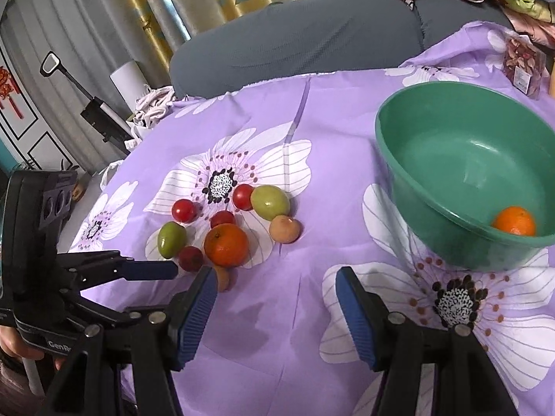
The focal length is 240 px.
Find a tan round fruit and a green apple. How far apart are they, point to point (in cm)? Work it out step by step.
Tan round fruit: pixel (285, 230), depth ≈ 21.4 cm
Green apple: pixel (269, 202), depth ≈ 23.1 cm
Difference in the image plane ≈ 2.9 cm
Depth difference = 23.1 − 21.4 = 1.7 cm
Straight-line distance = √(difference in the image plane² + depth difference²) = √(2.9² + 1.7²) = 3.4 cm
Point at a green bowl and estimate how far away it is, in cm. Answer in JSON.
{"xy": [466, 153], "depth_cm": 20.6}
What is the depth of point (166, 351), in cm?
6.2
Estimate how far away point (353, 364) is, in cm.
11.5
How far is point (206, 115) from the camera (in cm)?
51.2
